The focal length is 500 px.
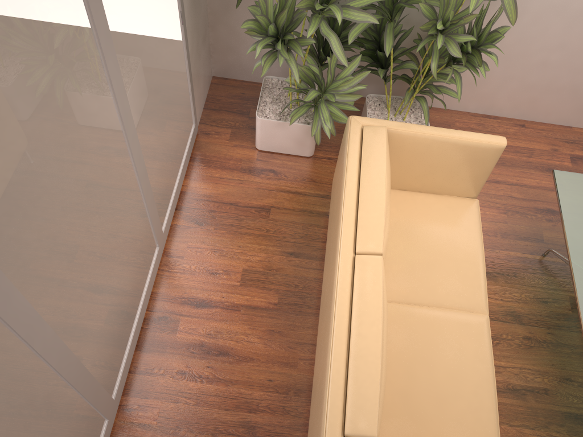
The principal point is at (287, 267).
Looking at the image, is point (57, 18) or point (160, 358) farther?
point (160, 358)

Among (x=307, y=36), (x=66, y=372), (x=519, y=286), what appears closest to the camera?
(x=66, y=372)

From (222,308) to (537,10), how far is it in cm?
272

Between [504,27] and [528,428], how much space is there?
2171 mm

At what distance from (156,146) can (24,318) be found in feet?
4.62

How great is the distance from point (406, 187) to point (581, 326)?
3.87ft

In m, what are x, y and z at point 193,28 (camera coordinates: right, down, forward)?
(-0.59, -1.49, 3.13)

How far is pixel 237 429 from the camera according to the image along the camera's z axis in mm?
2628

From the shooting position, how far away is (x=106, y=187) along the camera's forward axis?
205 cm

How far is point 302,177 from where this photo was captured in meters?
3.49

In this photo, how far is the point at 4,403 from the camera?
1.50 meters

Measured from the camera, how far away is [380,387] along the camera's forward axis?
194 cm

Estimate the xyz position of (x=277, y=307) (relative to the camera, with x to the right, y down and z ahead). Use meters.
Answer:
(-0.06, 0.24, 2.99)

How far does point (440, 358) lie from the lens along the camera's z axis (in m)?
2.45

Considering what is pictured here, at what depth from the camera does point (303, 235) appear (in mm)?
3258

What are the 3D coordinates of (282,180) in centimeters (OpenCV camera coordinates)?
(-4, -60, 347)

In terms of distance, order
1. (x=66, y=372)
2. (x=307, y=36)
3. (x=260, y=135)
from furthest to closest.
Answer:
(x=260, y=135), (x=307, y=36), (x=66, y=372)

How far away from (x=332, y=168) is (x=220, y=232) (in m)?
0.94

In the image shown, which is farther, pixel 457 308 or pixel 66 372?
pixel 457 308

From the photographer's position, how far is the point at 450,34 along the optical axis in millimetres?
2626

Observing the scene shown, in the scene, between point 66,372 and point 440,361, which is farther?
point 440,361

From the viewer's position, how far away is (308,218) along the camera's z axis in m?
3.33

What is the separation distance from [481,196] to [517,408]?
148 cm
